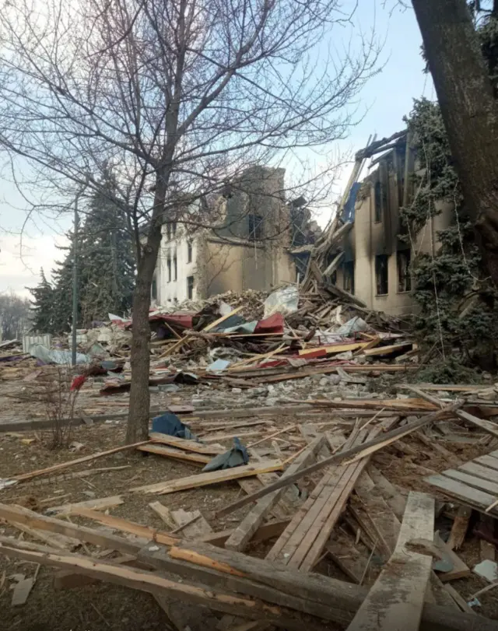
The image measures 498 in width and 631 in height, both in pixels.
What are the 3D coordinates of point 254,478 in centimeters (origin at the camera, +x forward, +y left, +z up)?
(484, -5, -171)

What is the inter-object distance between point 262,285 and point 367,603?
1339 inches

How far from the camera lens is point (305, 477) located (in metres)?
4.73

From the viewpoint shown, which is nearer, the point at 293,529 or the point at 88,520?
the point at 293,529

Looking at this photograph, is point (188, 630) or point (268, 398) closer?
point (188, 630)

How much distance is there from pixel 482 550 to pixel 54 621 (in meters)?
3.06

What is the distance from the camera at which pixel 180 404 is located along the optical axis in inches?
383

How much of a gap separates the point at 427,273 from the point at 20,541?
13.3 meters

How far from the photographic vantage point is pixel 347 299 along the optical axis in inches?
878

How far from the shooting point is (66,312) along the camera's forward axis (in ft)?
139

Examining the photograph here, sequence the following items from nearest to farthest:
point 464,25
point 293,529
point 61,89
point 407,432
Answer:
point 464,25 < point 293,529 < point 61,89 < point 407,432

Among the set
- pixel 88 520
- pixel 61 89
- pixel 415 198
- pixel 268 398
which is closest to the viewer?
pixel 88 520

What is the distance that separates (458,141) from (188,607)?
3.13m

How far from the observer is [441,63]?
2553 mm

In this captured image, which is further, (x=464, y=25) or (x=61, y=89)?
(x=61, y=89)

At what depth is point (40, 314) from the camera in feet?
144

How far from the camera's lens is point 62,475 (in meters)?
5.16

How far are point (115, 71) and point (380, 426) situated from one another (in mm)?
5442

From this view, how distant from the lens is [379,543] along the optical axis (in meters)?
3.45

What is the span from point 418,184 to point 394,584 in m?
14.9

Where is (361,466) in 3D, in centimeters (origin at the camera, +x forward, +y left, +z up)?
(471, -115, -154)

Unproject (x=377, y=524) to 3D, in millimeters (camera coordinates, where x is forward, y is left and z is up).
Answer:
(3695, -1031, -1669)

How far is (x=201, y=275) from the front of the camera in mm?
33750
